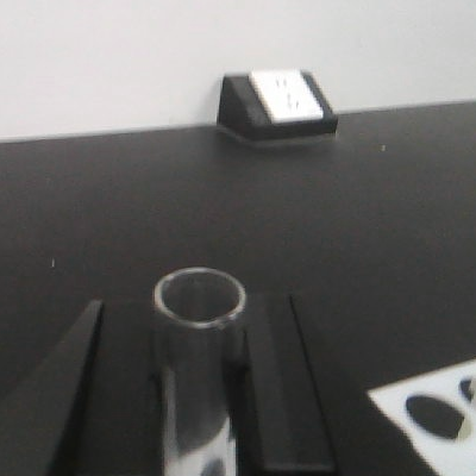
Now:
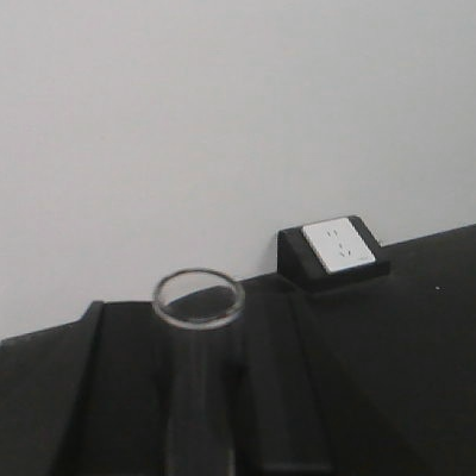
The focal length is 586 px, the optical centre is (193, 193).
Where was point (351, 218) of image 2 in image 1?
[304, 74]
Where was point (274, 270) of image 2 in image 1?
[214, 119]
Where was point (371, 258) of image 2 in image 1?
[319, 114]
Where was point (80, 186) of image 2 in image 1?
out of view
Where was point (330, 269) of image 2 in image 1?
[275, 119]
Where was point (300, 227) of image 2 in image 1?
[247, 73]
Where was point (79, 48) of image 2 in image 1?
out of view
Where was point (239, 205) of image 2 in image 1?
[183, 36]
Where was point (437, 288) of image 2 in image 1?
[383, 149]
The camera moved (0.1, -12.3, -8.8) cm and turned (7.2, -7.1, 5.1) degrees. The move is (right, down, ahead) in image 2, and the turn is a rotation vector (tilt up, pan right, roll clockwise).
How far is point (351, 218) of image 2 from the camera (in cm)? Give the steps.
In image 1: (304, 74)
Lens distortion: small
Without the rotation = (304, 74) rotated by (-7.2, 7.1, -5.1) degrees = (371, 134)
Parallax in y = 134 − 218 = -84 px
Pixels from centre = 134 − 193 = -59 px
Depth = (focal length × move down − pixels from centre × move ahead) / parallax = (586 × (-12.3) − (-59) × (-8.8)) / (-84) = (-7207.8 − 519.2) / (-84) = -7727 / (-84) = 92.0 cm
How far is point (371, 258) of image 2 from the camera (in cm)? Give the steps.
In image 1: (319, 114)
Lens distortion: small
Without the rotation = (319, 114) rotated by (-7.2, 7.1, -5.1) degrees = (391, 172)
Parallax in y = 172 − 258 = -86 px
Pixels from centre = 172 − 193 = -21 px
Depth = (focal length × move down − pixels from centre × move ahead) / parallax = (586 × (-12.3) − (-21) × (-8.8)) / (-86) = (-7207.8 − 184.8) / (-86) = -7392.6 / (-86) = 86.0 cm
